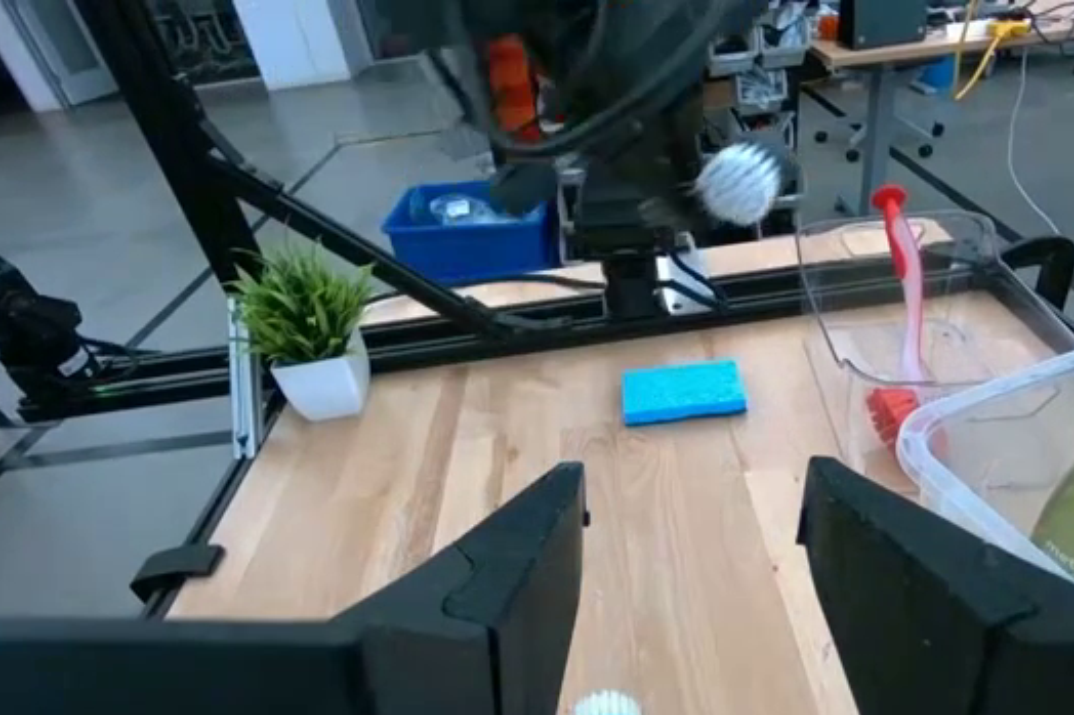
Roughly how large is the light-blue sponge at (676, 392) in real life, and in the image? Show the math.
Physical size ≈ 10.1 cm
Endpoints: (624, 398), (740, 386)
Size in pixels = √((740 - 624)² + (398 - 386)²) = 117 px
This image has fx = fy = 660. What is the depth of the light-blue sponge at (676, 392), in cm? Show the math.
Distance = focal length × physical size / size in pixels = 660 × 10.1 / 117 = 57.0 cm
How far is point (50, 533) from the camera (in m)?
1.762
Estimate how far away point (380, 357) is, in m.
0.674
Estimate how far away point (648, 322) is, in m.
0.677
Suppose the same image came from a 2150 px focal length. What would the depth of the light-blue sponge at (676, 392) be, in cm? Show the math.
Distance = focal length × physical size / size in pixels = 2150 × 10.1 / 117 = 185.6 cm
